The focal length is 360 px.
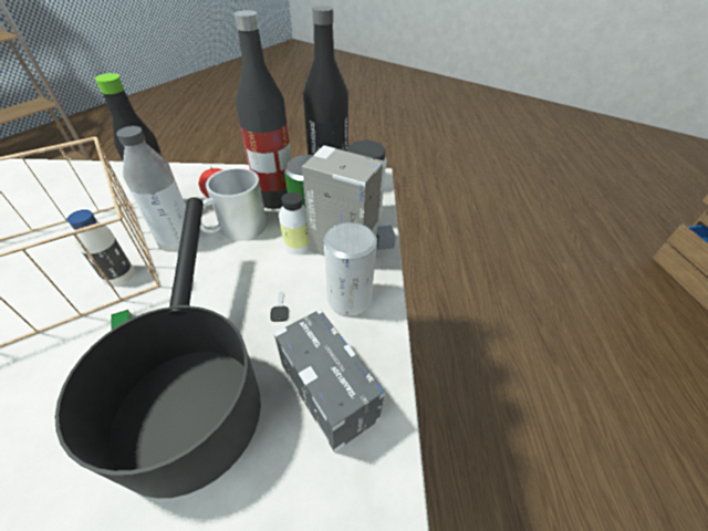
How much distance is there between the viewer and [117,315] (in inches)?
19.44

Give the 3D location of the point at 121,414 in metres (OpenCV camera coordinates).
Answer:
(-0.264, 0.169, 0.414)

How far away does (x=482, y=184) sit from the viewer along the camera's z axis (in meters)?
1.970

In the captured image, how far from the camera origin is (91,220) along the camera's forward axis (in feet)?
1.577

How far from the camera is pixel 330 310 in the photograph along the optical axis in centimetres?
52.5

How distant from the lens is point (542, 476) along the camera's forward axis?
996 millimetres

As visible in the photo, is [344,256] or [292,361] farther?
[344,256]

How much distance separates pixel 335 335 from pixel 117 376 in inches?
9.81

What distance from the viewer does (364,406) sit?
355 mm

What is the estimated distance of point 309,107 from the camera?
594 millimetres

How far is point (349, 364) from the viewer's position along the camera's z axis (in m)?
0.383

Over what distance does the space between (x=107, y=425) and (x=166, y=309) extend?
0.139m

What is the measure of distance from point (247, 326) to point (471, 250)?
1.301 metres

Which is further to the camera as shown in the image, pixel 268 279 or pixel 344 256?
pixel 268 279

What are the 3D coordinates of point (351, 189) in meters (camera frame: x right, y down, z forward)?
(-0.004, -0.100, 0.481)

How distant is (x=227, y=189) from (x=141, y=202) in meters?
0.140

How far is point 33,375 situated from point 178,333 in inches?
7.54

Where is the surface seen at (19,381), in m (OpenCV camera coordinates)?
(-0.406, 0.140, 0.443)

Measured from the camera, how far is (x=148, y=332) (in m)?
0.416

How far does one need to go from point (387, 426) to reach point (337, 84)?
1.636ft

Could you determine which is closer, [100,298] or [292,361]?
[292,361]
